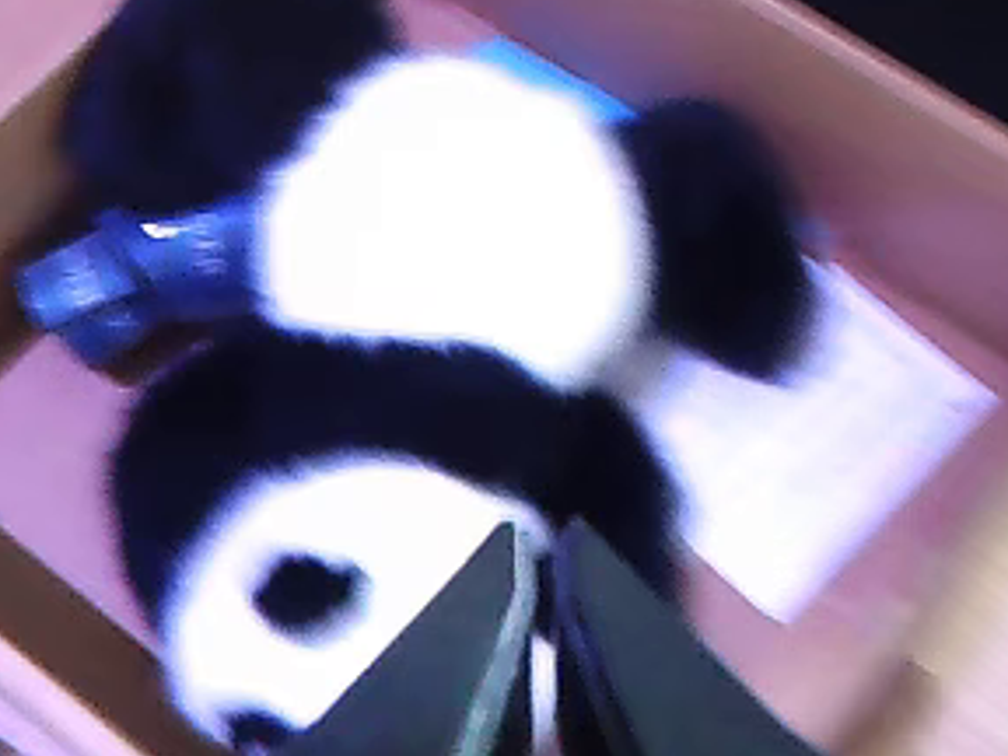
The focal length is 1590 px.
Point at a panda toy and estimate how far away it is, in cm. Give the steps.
Position in the image: (418, 246)
Endpoints: (219, 739), (497, 66)
Span in the image = √((497 - 219)² + (739 - 66)²) = 728 px
True span ≈ 13.9 cm
Distance = focal length · true span / span in the image = 1590 · 13.9 / 728 = 30.4 cm
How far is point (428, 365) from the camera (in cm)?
30.0
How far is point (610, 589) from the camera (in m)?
0.115
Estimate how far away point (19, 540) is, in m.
0.343
